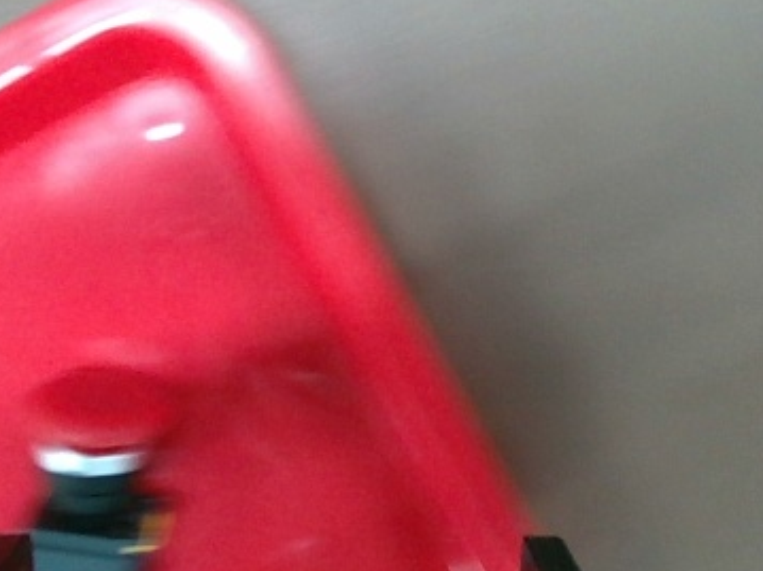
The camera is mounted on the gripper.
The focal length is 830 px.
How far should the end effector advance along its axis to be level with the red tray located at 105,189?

86mm

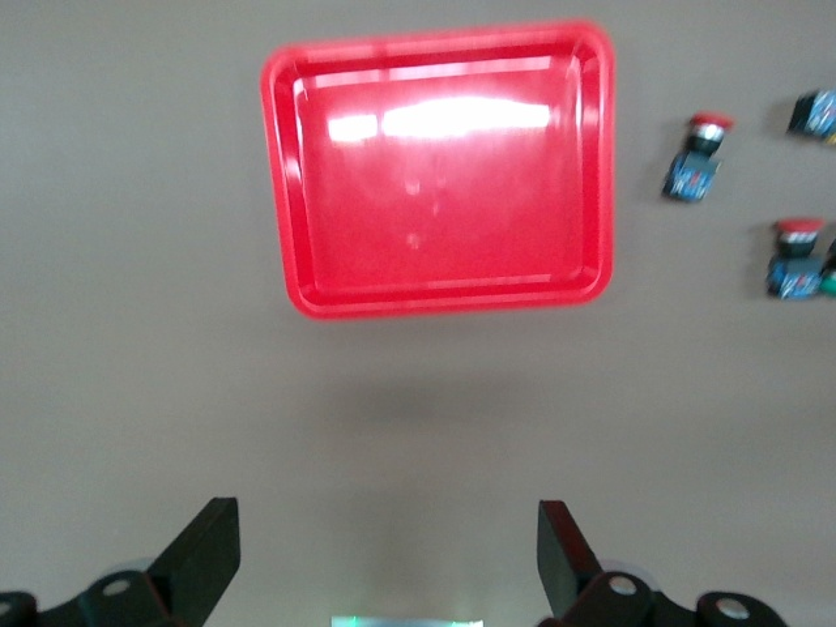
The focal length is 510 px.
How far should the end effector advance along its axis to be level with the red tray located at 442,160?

366mm

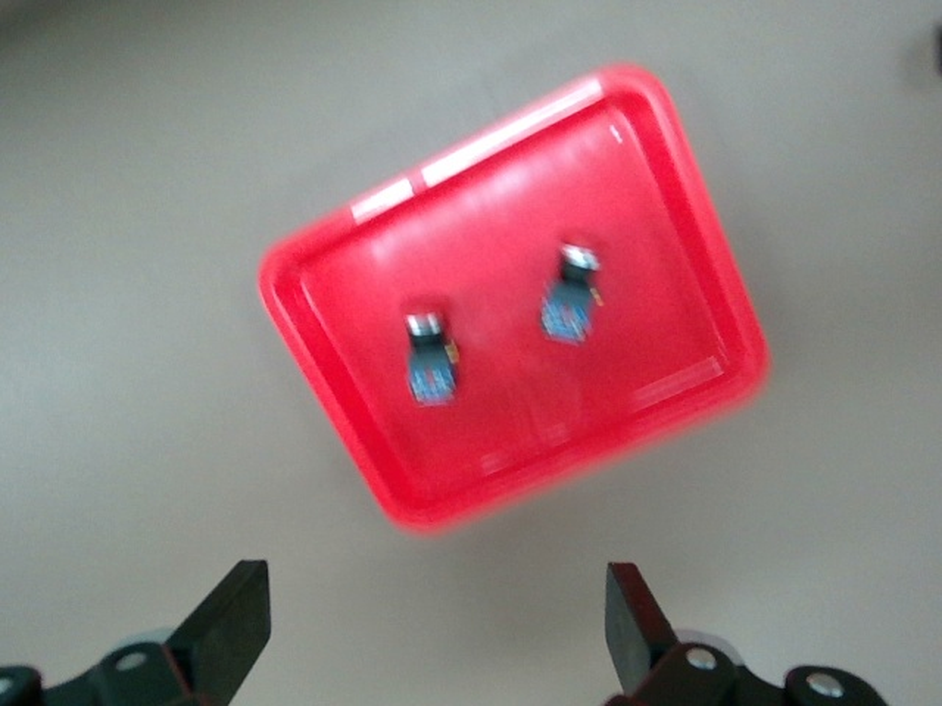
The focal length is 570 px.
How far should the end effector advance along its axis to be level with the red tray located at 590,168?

280mm

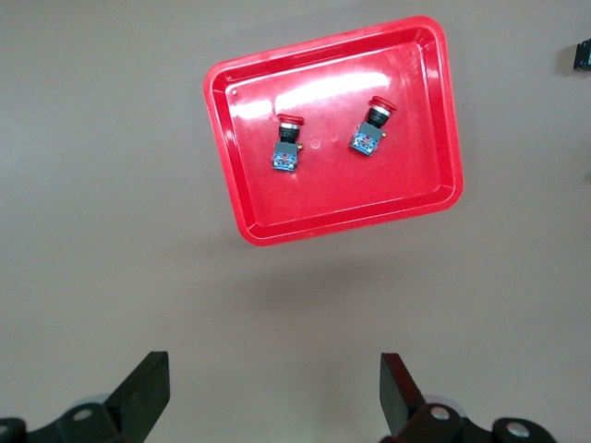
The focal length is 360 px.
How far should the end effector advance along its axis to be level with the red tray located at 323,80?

367mm

